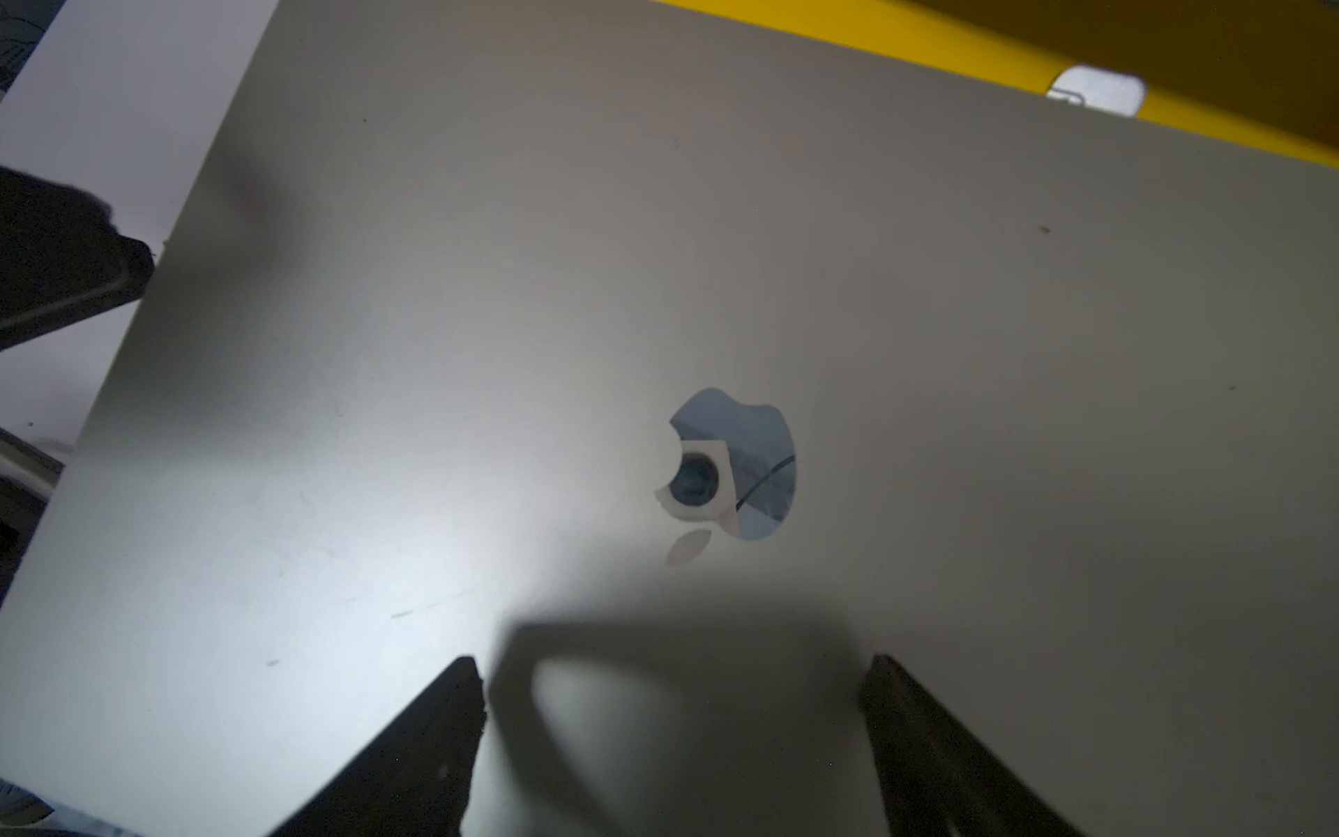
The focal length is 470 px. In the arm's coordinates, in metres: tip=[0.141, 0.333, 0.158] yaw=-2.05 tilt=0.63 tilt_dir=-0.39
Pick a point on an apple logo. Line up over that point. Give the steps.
Apple logo: at (740, 464)
Where the gripper would land: (674, 676)
Offset right in the image: about 0.015 m
Offset up in the image: about 0.041 m
Image right, in the arm's axes = (cos(yaw), sin(yaw)) = (cos(-2.05), sin(-2.05)) = (-0.461, -0.887)
Image up, in the arm's axes = (-sin(yaw), cos(yaw)) = (0.887, -0.461)
Move = offset right * image right + offset up * image up = 0.015 * (-0.461, -0.887) + 0.041 * (0.887, -0.461) = (0.029, -0.032) m
New position = tip + move = (0.141, 0.333) + (0.029, -0.032) = (0.170, 0.301) m
Length of the move = sqrt(0.029^2 + (-0.032)^2) = 0.043 m
Lined up already (within 0.02 m)? 0.043 >= 0.02, so no
